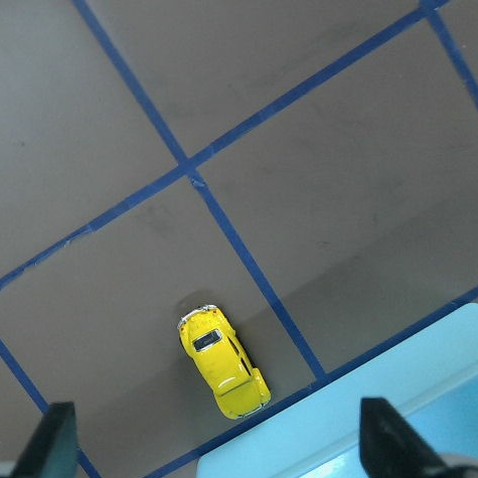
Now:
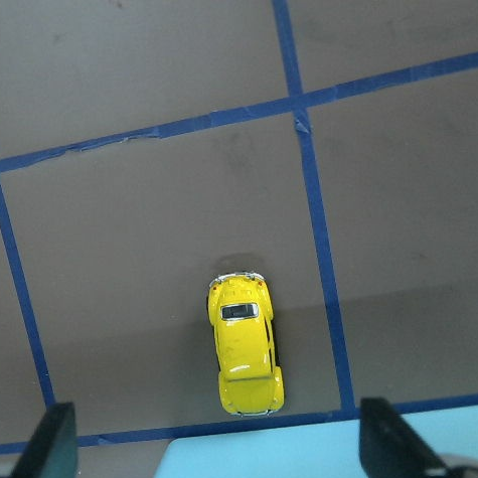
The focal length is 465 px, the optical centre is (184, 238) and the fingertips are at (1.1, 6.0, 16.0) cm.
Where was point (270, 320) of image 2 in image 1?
[234, 336]
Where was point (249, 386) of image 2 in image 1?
[238, 393]
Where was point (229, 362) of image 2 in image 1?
[215, 381]
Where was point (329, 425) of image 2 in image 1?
[312, 395]
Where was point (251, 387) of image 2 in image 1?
[240, 393]
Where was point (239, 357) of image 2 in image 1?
[220, 374]
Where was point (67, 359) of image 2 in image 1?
[90, 430]
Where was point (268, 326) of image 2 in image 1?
[233, 341]
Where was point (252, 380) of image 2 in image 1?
[238, 388]
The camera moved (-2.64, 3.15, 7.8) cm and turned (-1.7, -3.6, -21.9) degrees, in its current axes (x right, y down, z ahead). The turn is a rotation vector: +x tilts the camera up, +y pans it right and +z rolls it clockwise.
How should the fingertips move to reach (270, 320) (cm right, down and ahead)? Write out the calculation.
In image 1: (234, 336)
Lens distortion: small
With the camera's turn undone = (234, 336) rotated by (1.7, 3.6, 21.9) degrees = (225, 340)
Shift in x = 225 − 270 = -45 px
Pixels from centre = 225 − 184 = 41 px
Depth = (focal length × move right − pixels from centre × move ahead) ÷ shift = (465 × (-2.64) − 41 × 7.8) ÷ (-45) = (-1227.6 − 319.8) ÷ (-45) = -1547.4 ÷ (-45) = 34.4 cm
Right of the camera = (x − centre x) × depth ÷ focal length = (270 − 184) × 34.4 ÷ 465 = 6.4 cm
Down from the camera = (y − centre y) × depth ÷ focal length = (320 − 238) × 34.4 ÷ 465 = 6.1 cm
From the fingertips = (right, down, depth) − fingertips = (6.4, 6.1, 34.4) − (1.1, 6.0, 16.0) = (5.3, 0.1, 18.4) cm
Would closing now pinch that exact spot? no
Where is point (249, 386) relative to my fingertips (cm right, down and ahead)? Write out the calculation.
In image 1: (238, 393)
Lens distortion: small
With the camera's turn undone = (238, 393) rotated by (1.7, 3.6, 21.9) degrees = (207, 393)
Shift in x = 207 − 249 = -42 px
Pixels from centre = 207 − 184 = 23 px
Depth = (focal length × move right − pixels from centre × move ahead) ÷ shift = (465 × (-2.64) − 23 × 7.8) ÷ (-42) = (-1227.6 − 179.4) ÷ (-42) = -1407 ÷ (-42) = 33.5 cm
Right of the camera = (x − centre x) × depth ÷ focal length = (249 − 184) × 33.5 ÷ 465 = 4.7 cm
Down from the camera = (y − centre y) × depth ÷ focal length = (386 − 238) × 33.5 ÷ 465 = 10.7 cm
From the fingertips = (right, down, depth) − fingertips = (4.7, 10.7, 33.5) − (1.1, 6.0, 16.0) = (3.6, 4.7, 17.5) cm
Would closing now pinch that exact spot? no
